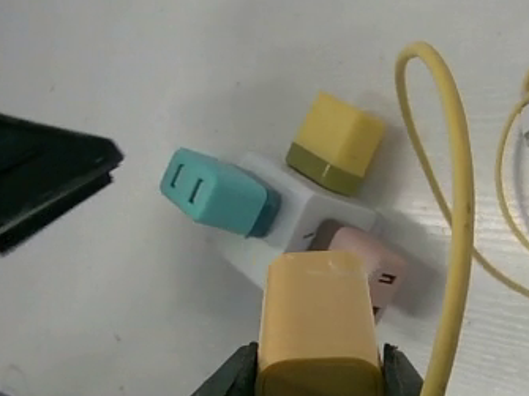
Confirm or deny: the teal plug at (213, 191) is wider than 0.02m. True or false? true
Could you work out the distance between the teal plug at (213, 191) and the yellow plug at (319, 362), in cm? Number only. 17.8
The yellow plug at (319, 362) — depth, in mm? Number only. 127
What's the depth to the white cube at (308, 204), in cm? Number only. 30.7
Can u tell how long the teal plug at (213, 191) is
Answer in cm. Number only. 5.7
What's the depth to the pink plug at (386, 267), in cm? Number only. 32.3
